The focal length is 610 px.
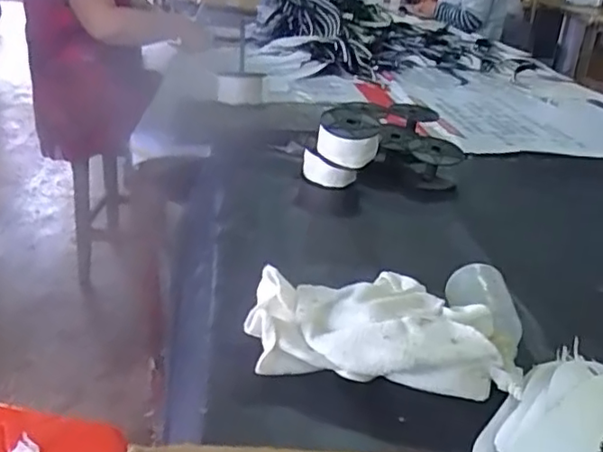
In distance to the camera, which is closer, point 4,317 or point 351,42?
point 351,42

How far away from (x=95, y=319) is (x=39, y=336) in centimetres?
17.7

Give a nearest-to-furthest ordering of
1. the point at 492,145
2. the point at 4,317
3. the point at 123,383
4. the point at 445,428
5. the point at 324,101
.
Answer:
the point at 445,428 < the point at 492,145 < the point at 324,101 < the point at 123,383 < the point at 4,317

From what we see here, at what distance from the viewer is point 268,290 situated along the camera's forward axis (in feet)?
1.96

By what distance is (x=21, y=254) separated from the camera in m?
2.19

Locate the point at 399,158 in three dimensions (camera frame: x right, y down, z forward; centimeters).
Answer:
(17.1, -11.8, 105.1)

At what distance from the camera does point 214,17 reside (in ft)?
8.48

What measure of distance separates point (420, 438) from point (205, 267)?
17.34 inches

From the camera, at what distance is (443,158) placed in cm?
98.6

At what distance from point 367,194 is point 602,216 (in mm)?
448

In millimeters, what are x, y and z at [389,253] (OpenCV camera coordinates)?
(132, 41, 902)

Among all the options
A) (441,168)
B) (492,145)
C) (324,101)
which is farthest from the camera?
(324,101)

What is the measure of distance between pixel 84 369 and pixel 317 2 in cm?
135.5

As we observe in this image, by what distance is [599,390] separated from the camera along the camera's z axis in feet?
1.62

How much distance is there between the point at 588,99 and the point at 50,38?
1.49 meters

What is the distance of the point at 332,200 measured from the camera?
39.37 inches

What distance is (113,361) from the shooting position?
5.989 feet

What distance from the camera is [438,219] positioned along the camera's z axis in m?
0.91

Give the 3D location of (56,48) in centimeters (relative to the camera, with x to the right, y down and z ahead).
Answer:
(-69.3, -50.4, 177.0)

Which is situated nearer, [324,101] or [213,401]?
[213,401]

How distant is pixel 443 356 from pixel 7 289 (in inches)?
75.65

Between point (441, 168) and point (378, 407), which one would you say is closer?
point (378, 407)

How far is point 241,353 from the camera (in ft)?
1.89
